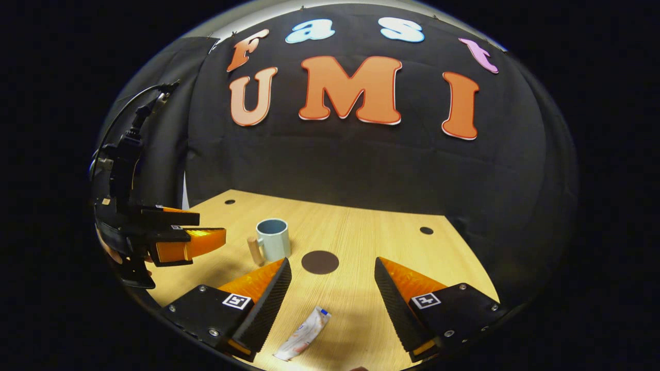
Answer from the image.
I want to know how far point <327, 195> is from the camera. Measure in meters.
0.642
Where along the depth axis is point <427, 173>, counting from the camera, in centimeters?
49.7
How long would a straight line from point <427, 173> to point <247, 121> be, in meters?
0.745
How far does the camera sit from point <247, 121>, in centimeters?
58.0
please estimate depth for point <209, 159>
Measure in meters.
0.670
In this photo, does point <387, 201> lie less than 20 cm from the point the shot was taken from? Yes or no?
no
